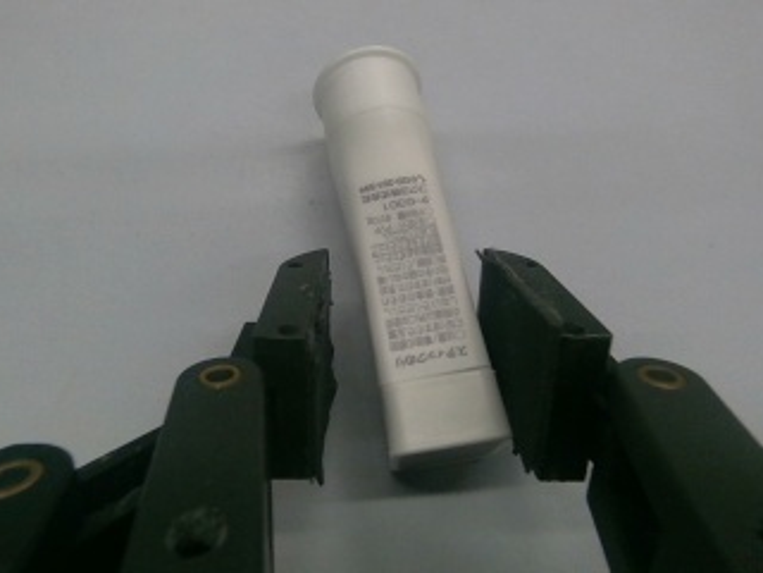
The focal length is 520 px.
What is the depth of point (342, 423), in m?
0.103
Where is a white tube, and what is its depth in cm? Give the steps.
Pixel: (408, 275)
Endpoints: (358, 264), (456, 243)
Size in pixels = sqrt((456 - 358)^2 + (264 - 243)^2) = 100 px
True size ≈ 1.8 cm
Distance = focal length * true size / size in pixels = 520 * 1.8 / 100 = 9.4 cm
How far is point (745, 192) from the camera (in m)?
0.132
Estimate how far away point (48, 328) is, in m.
0.113
